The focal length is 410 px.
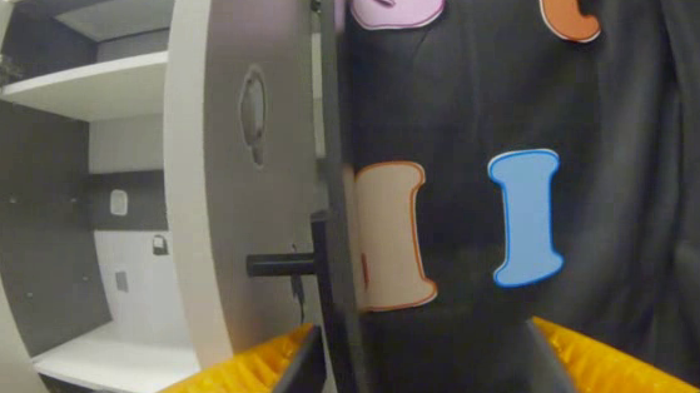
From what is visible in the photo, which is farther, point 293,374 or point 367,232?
point 367,232

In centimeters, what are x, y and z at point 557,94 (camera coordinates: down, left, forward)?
(-22.5, -40.5, 68.8)

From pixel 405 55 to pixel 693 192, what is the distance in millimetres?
688

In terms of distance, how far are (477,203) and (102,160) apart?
728 mm

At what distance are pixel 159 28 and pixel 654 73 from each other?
3.309 ft

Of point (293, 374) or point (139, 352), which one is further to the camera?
point (139, 352)

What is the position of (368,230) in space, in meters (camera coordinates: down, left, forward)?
(0.070, -0.033, 0.720)

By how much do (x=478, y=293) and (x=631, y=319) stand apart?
39.5 cm

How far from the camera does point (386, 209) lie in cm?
71.7

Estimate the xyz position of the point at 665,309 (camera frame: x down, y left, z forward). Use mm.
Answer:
(327, -709, 689)

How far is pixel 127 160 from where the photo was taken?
2.232 ft

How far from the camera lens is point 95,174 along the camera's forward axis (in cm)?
68.1

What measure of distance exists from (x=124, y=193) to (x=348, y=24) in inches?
22.05

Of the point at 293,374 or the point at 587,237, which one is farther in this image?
the point at 587,237

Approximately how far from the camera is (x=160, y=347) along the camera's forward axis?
0.640 metres

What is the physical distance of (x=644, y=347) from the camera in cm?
71.6

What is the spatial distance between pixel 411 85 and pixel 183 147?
25.29 inches

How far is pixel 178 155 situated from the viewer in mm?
119

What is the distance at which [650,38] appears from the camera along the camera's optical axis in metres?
0.639

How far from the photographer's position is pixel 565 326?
72.0cm

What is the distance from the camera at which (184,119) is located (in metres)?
0.118
